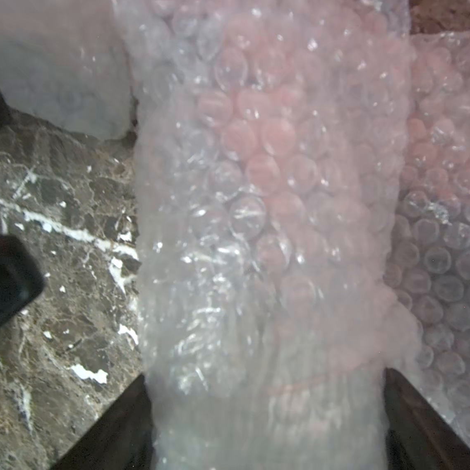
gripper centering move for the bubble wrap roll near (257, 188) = 0.2 cm to the left, then 6.6 cm up
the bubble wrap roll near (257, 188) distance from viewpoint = 6.7 cm
